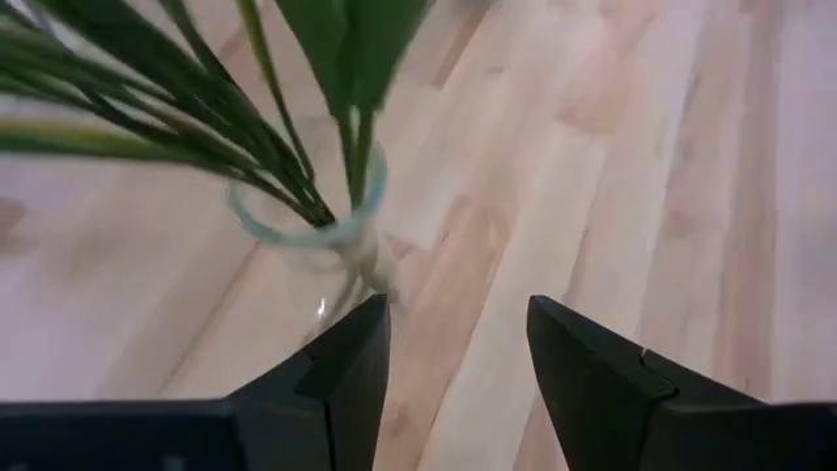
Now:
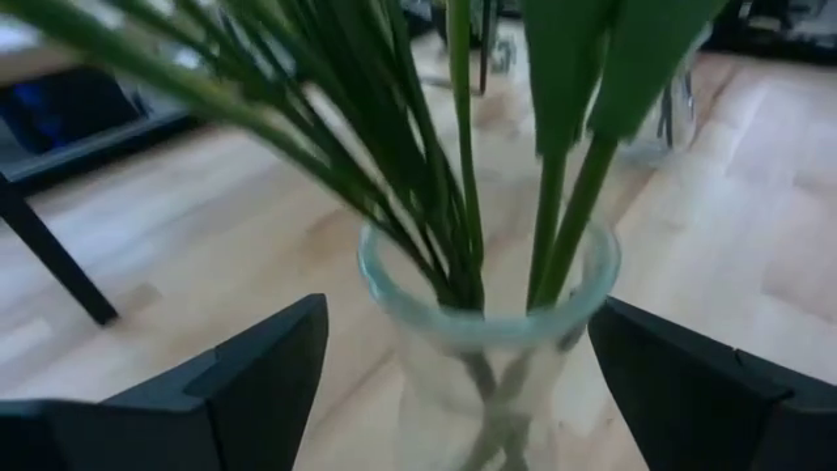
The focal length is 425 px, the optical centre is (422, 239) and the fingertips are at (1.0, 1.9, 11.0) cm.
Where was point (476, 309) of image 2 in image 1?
[331, 222]
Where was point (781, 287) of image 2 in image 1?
[567, 112]
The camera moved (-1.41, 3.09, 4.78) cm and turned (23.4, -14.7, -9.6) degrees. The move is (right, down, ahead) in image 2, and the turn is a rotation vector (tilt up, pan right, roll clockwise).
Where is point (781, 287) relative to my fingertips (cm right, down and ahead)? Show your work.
In image 1: (567, 112)
Lens distortion: small
Corrected for the turn = (567, 112) rotated by (-23.4, 14.7, 9.6) degrees = (705, 323)
Disparity in x = 705 − 781 = -76 px
Pixels from centre = 705 − 422 = 283 px
Depth = (focal length × move right − pixels from centre × move ahead) / disparity = (425 × (-1.41) − 283 × 4.78) / (-76) = (-599.25 − 1352.74) / (-76) = -1951.99 / (-76) = 25.7 cm
Right of the camera ≈ 22.1 cm
Down from the camera ≈ 2.9 cm
From the fingertips = (right, down, depth) − fingertips = (22.1, 2.9, 25.7) − (1.0, 1.9, 11.0) = (21.1, 1.0, 14.7) cm
If I closed now, would that point be between the fingertips? no
